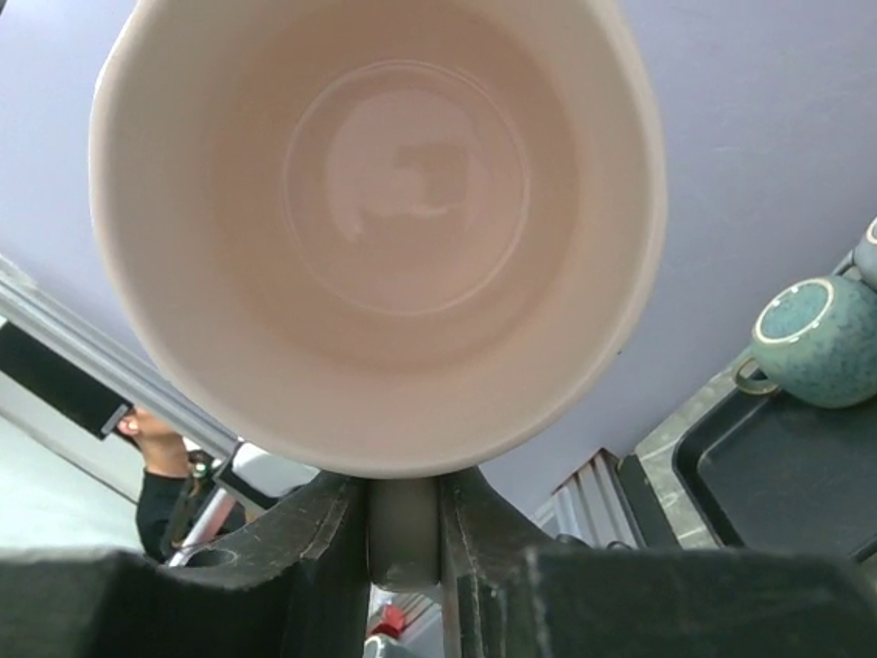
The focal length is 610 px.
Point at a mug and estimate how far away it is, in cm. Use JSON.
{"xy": [829, 346], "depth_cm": 49.4}
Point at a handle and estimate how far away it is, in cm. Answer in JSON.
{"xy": [756, 388], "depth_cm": 61.3}
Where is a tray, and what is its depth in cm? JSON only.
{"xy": [784, 475], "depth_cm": 54.2}
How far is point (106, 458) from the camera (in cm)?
289.7
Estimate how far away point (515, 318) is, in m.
0.134
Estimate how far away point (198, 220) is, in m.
0.120
